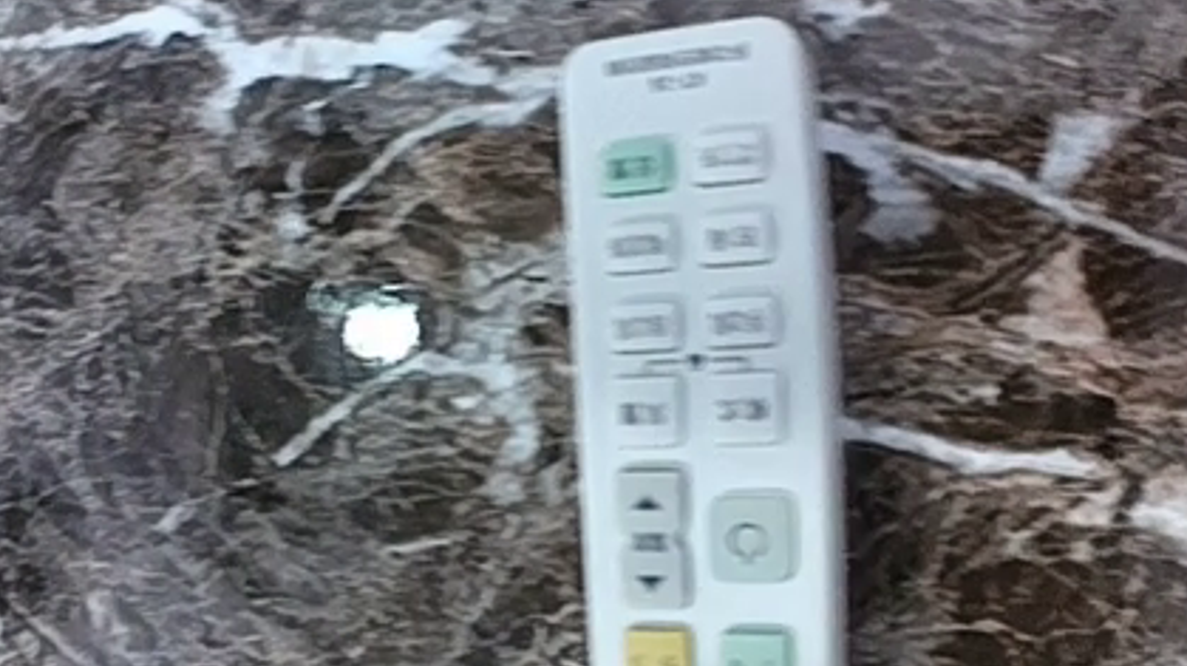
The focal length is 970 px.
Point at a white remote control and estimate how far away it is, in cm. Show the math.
Pixel: (692, 157)
Opposite edges: (581, 516), (838, 502)
Span in pixels = √((838 - 581)² + (516 - 502)²) = 257 px
Real span ≈ 3.6 cm
Depth = focal length · real span / span in pixels = 970 · 3.6 / 257 = 13.6 cm
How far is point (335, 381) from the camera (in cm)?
17.7
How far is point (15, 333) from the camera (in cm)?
21.6
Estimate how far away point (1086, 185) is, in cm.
12.9
